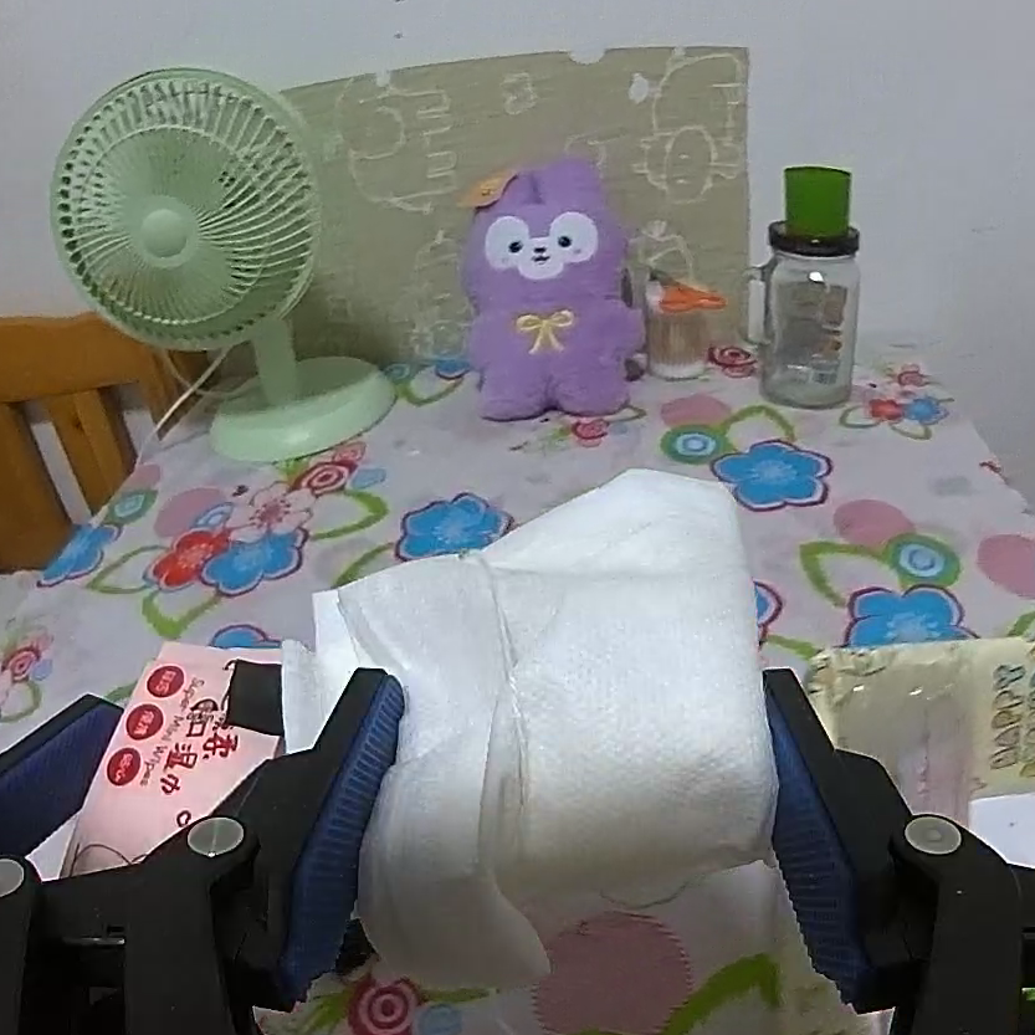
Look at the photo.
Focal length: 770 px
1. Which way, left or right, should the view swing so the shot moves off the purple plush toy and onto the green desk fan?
Left.
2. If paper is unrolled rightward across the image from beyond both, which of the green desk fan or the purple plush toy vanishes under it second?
The purple plush toy.
